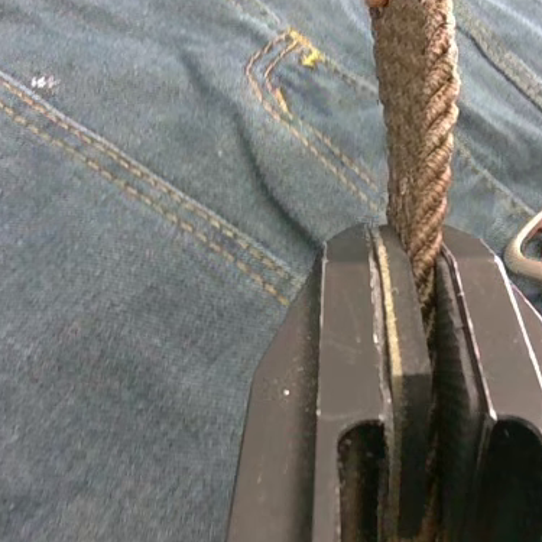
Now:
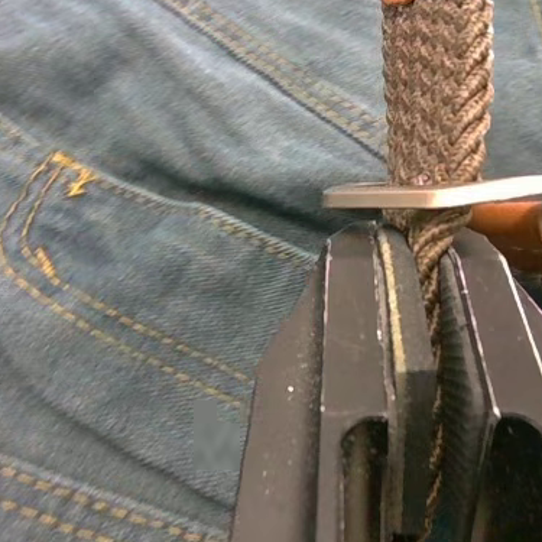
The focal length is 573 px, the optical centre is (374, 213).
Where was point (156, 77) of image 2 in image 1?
hidden
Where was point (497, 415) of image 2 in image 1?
on the gripper
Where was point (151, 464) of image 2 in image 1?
hidden
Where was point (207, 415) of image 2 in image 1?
hidden
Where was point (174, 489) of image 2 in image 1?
hidden
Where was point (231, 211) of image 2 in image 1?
hidden
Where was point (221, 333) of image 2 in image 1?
hidden
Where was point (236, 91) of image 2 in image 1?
hidden
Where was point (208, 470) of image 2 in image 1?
hidden
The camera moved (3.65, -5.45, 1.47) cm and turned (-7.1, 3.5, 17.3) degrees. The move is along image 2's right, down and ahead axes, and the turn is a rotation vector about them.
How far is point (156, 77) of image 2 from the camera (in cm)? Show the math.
In image 1: hidden, so can't triangulate
Depth by eye ~ 20.7 cm
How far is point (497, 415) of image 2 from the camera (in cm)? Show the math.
In image 1: it moves with the camera, so can't triangulate
Depth by eye ~ 5.6 cm
